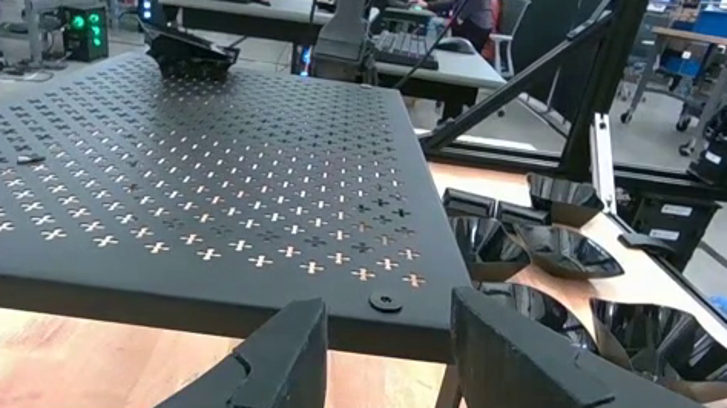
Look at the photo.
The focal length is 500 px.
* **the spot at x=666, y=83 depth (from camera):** 497 cm
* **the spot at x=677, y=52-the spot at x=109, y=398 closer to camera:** the spot at x=109, y=398
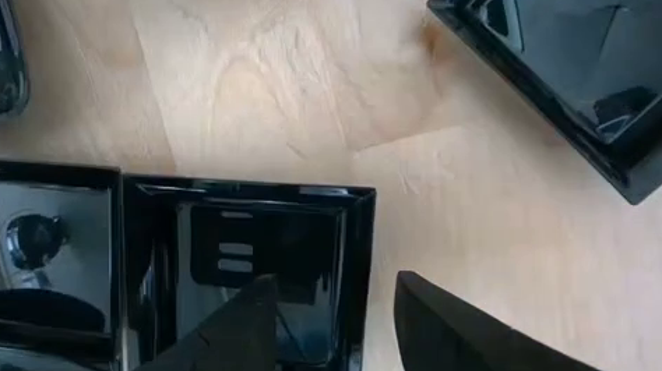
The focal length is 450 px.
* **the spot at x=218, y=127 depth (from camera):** 12 cm
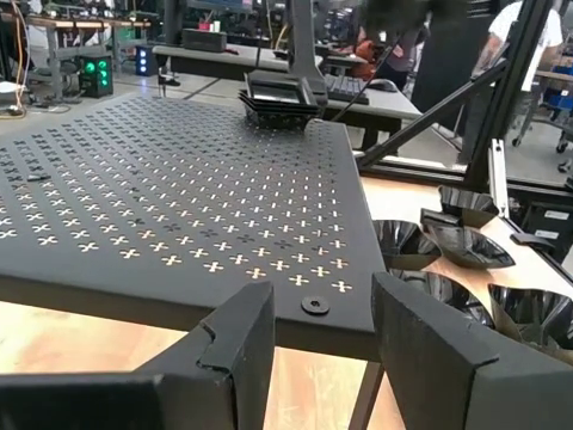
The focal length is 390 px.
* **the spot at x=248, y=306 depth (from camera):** 8 cm
